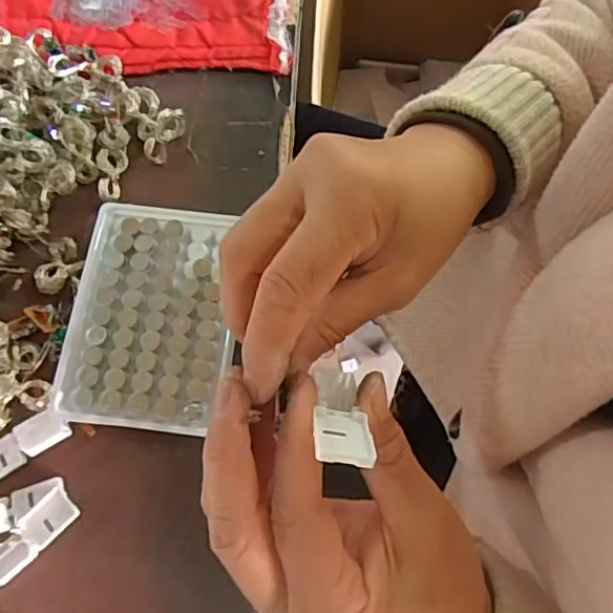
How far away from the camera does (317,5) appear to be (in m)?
1.001

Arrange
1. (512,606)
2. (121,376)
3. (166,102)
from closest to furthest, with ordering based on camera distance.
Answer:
(512,606)
(121,376)
(166,102)

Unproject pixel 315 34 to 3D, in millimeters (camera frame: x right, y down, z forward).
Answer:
(18, -511, 1048)

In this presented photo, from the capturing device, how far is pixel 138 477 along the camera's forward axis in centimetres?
35.7

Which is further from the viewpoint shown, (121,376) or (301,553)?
(121,376)

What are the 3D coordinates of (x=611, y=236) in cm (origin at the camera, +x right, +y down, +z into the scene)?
(11.3, -2.7, 21.2)

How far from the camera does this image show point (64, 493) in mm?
343

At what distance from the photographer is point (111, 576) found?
342 mm

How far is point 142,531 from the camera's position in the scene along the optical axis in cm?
34.9

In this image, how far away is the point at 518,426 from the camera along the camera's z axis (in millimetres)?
261

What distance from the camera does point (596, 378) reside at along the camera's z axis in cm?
21.9

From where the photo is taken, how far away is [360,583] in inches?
8.31

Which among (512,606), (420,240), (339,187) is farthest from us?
(512,606)

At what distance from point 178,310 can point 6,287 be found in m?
0.118

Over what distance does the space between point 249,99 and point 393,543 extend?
0.307 metres

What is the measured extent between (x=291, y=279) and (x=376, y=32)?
100.9cm

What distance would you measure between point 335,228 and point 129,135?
0.842ft

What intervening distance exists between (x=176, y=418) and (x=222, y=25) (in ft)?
0.924

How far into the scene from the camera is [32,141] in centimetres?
37.1

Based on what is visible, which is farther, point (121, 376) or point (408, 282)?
point (121, 376)

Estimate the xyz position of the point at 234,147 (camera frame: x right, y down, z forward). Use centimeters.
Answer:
(-4.9, -11.2, 40.2)

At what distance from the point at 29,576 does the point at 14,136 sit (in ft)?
0.833
